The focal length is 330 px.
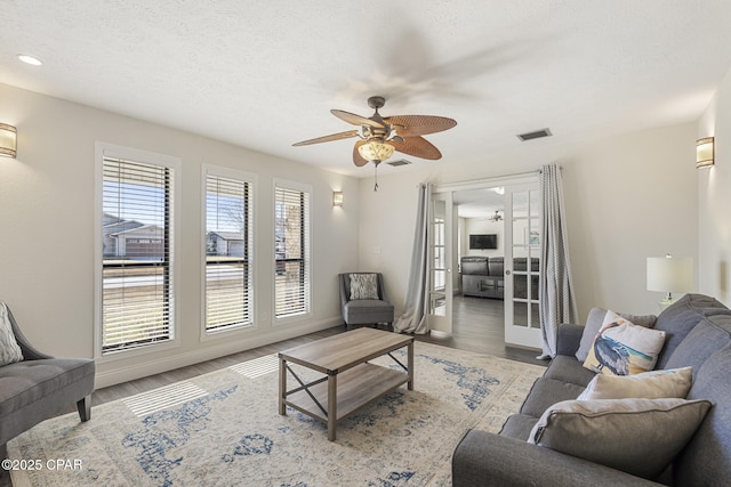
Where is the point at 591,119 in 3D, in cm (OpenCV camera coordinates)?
(227, -126, 333)

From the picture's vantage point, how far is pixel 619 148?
377 cm

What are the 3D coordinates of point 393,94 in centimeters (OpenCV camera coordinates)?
(23, -125, 277)

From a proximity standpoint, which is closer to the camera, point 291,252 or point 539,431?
point 539,431

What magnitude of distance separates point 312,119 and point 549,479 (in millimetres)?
3213

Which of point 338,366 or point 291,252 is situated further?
point 291,252

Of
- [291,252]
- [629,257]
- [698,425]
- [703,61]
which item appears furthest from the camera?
[291,252]

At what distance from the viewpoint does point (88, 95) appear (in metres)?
2.80

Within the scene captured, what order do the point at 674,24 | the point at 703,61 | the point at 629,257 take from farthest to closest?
the point at 629,257, the point at 703,61, the point at 674,24

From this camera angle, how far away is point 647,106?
9.91ft

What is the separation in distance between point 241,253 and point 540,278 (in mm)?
3774

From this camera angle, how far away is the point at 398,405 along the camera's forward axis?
271cm

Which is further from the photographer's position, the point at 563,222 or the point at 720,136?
the point at 563,222

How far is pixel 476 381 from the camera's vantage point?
319cm

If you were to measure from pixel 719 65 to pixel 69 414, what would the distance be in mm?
5423

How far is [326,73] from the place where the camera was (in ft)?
8.02

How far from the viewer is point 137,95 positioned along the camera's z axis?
9.16 ft

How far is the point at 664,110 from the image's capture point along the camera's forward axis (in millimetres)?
3094

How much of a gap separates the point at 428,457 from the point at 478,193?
5.82m

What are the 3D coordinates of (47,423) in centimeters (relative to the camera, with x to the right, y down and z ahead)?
(-230, 131, 239)

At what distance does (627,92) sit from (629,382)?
262 centimetres

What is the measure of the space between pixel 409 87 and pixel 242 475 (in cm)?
289

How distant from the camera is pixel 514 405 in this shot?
2.71 meters
